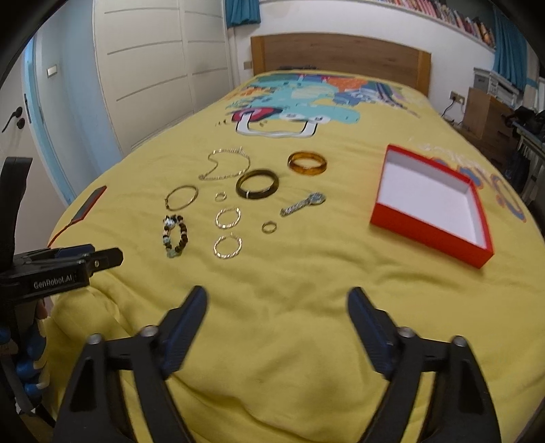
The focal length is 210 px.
### Depth reading at the empty red box at <432, 204>, in mm? Tell me briefly.
Depth: 287 mm.

### From where this photo was taken, how far away is the wooden headboard at <340, 58>, in mm? Tell me briefly.
1222 mm.

### I want to know how far the empty red box at <432, 204> is from the wooden headboard at <340, 58>. [mm] Tell me briefly.
Close to 1693 mm.

### Which is farther out, point <272, 141> or point <367, 320>? Tell me briefly.
It's point <272, 141>.

### Now determine: point <212, 132> or point <277, 235>, which is farther from the camera? Tell me briefly.
Point <212, 132> lies farther out.

### how far apart point <277, 235> and point <299, 246>
[mm] Tell me briefly.
Close to 36 mm.

